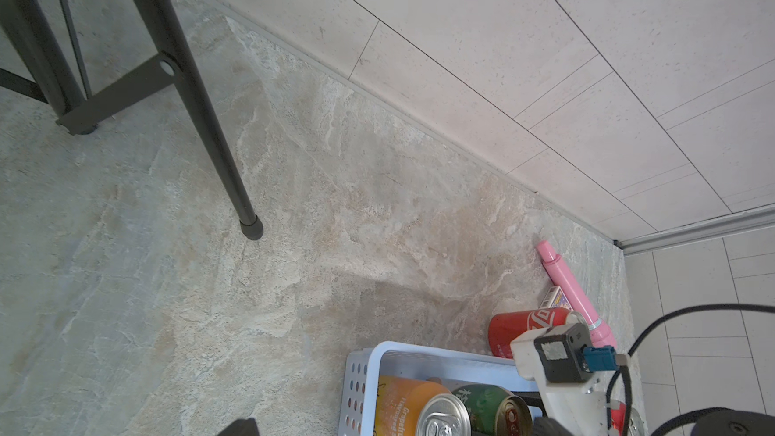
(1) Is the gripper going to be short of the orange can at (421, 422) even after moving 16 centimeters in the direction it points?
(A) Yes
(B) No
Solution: (B)
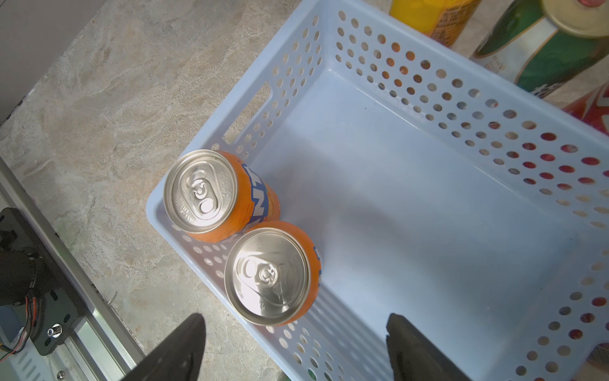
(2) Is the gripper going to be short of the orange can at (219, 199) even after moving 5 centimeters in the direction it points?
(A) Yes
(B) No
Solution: (A)
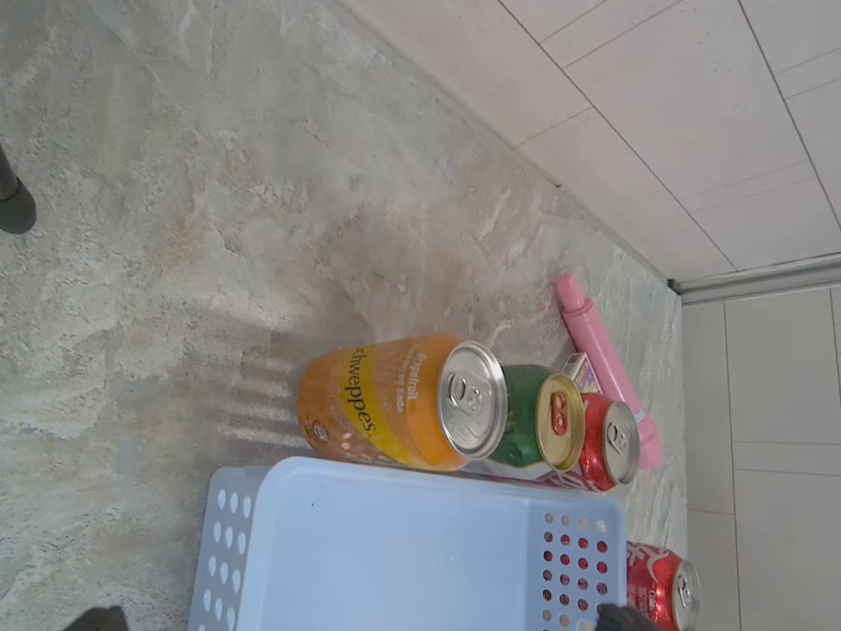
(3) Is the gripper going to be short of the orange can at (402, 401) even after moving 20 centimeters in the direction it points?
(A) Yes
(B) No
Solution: (B)
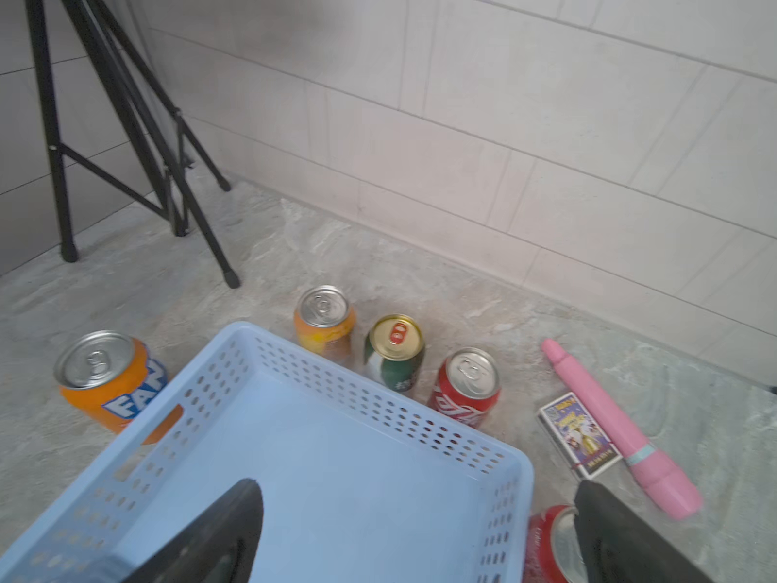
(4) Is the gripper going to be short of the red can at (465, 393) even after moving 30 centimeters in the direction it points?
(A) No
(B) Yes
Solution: (A)
